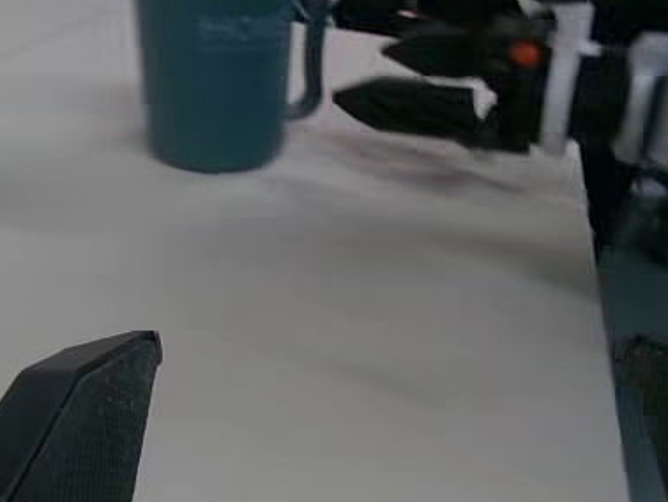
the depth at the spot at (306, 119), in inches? 17.4 inches.
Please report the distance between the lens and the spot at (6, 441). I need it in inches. 2.6 inches.
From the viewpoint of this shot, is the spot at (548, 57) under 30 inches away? Yes.
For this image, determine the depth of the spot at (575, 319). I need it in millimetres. 296 millimetres.
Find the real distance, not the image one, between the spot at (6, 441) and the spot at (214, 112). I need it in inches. 11.6 inches.
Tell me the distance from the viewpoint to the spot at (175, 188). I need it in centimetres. 35.1 centimetres.
